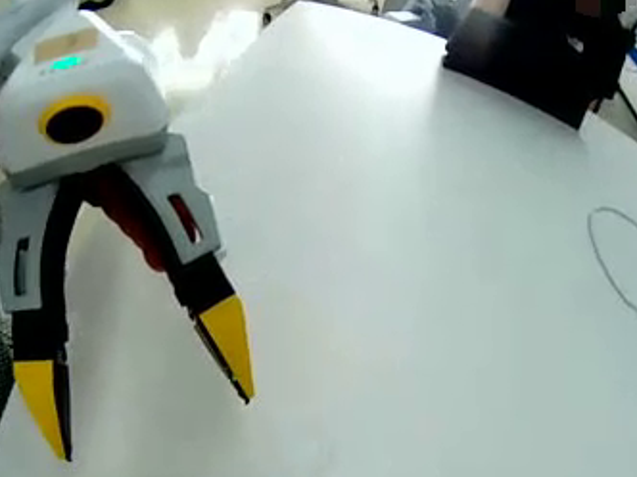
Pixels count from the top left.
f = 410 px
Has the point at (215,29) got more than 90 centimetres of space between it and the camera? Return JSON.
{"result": true}

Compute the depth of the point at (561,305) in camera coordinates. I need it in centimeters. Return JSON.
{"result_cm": 30}

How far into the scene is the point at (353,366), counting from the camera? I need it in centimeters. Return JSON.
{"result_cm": 24}

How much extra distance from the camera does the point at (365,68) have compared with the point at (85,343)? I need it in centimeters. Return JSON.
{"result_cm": 25}

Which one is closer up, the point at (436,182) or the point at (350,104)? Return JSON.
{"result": "point at (436,182)"}

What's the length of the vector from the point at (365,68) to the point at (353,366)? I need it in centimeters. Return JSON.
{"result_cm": 38}

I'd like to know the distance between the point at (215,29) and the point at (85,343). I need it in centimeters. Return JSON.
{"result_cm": 226}

